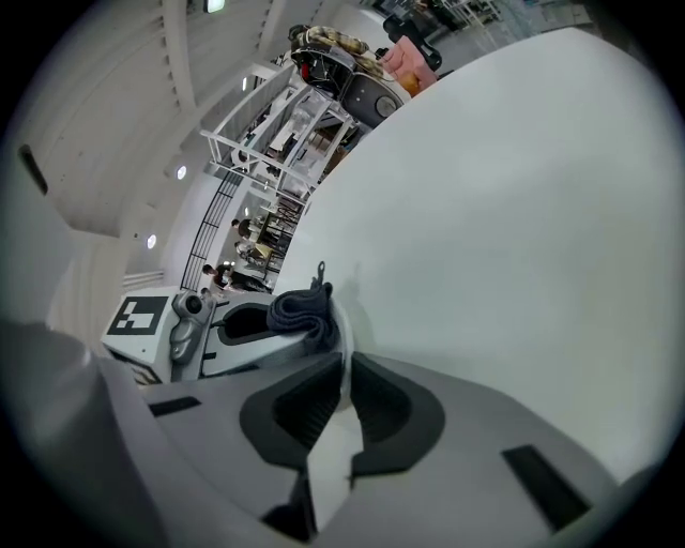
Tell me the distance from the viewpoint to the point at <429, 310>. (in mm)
101 mm.
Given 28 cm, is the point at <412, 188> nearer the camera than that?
Yep.
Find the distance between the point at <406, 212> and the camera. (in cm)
14.6 cm.
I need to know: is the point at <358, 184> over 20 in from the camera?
Nope.
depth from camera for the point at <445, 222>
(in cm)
10.7 cm.
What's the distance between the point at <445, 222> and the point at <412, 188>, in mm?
62 mm.
